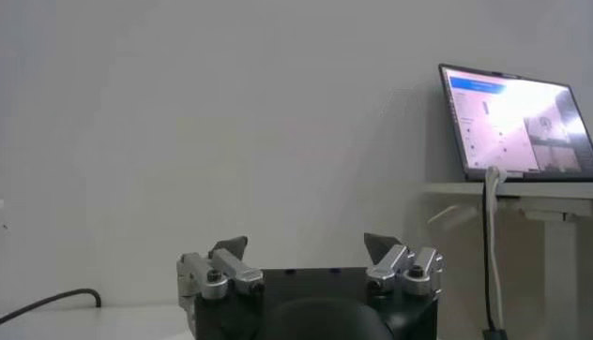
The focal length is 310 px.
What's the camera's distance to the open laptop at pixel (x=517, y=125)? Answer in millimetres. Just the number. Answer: 645
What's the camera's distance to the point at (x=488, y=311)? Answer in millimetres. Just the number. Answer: 408
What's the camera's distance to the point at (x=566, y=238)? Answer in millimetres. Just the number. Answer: 469
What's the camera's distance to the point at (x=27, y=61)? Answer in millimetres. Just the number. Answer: 481
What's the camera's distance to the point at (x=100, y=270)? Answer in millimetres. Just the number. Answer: 505
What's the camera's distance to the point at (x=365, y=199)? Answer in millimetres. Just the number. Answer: 641
